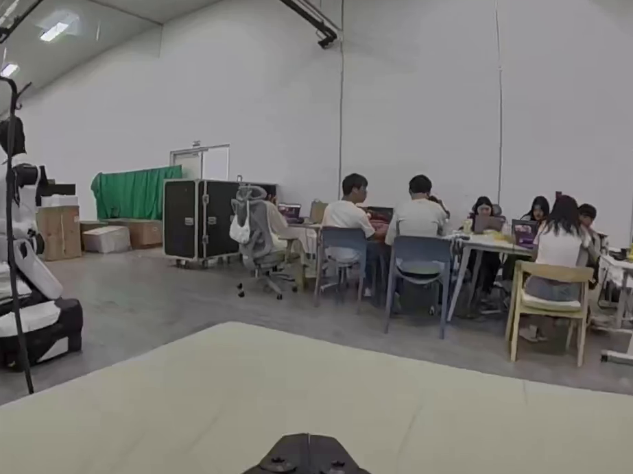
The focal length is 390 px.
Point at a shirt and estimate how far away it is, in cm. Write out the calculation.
Position in the image: (421, 214)
Opposite edges: (390, 224), (446, 213)
Apparent size = √((446 - 390)² + (224 - 213)²) = 57 px
Actual size ≈ 46.2 cm
Depth = focal length · actual size / apparent size = 390 · 46.2 / 57 = 316.1 cm
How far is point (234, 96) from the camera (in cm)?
711.5
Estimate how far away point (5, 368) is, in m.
2.015
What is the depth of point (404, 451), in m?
0.771
